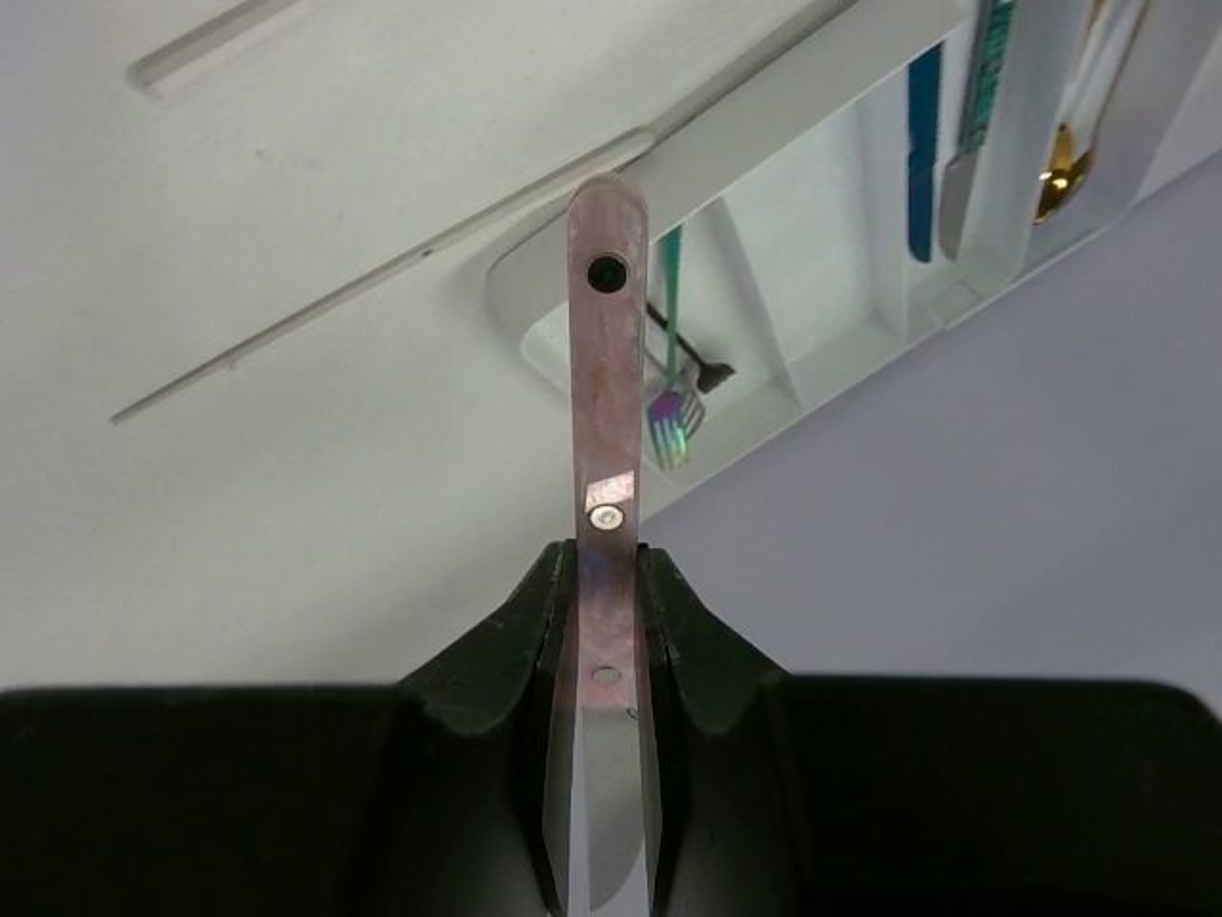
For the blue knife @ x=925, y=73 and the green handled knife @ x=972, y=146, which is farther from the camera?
green handled knife
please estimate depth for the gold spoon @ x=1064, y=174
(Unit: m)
0.425
